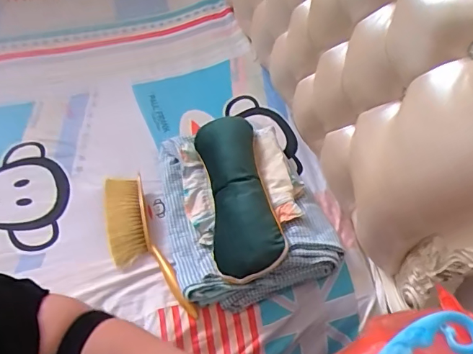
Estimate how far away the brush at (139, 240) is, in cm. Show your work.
Opposite edges: (134, 178), (194, 319)
Actual size parallel to the image plane ≈ 32.0 cm
Apparent size = √((194 - 134)² + (319 - 178)²) = 153 px
Focal length ≈ 450 px
Depth = focal length · actual size / apparent size = 450 · 32.0 / 153 = 94.1 cm
